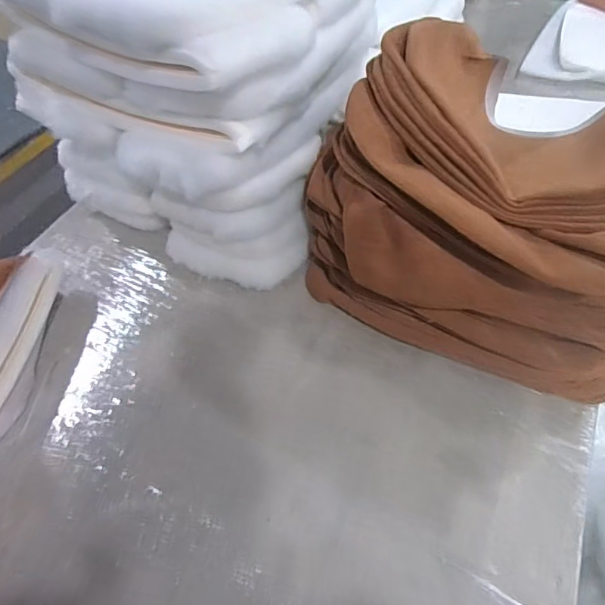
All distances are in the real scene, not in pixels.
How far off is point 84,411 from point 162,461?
0.502 ft

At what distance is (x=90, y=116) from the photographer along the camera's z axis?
774mm

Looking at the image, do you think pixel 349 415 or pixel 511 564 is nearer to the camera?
pixel 511 564

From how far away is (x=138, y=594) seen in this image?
62.5 centimetres

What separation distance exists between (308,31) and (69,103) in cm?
40.1

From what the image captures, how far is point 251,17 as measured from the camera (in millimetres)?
556

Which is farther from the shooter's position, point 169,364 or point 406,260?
point 169,364

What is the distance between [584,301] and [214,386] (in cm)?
52.0

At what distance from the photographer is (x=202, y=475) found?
0.71m

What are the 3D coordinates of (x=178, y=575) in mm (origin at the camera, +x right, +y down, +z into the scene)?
(-142, 316, 635)

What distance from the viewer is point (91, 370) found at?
832 millimetres

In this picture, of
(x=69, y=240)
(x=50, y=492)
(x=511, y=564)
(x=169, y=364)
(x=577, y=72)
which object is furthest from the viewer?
(x=577, y=72)

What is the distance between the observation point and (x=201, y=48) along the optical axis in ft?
1.71

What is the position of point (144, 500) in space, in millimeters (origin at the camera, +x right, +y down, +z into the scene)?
(-202, 251, 692)

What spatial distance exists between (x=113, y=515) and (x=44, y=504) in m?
0.10

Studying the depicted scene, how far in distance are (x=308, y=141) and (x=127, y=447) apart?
0.53 metres

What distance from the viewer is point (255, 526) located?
66.1cm

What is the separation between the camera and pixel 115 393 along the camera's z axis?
80.1cm

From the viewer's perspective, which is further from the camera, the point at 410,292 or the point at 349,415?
the point at 349,415

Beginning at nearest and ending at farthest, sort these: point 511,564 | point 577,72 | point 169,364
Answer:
point 511,564, point 169,364, point 577,72

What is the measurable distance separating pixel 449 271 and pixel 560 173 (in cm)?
19.8

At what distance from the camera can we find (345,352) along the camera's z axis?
79.0cm

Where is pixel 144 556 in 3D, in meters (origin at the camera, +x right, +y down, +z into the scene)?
(-0.187, 0.300, 0.650)
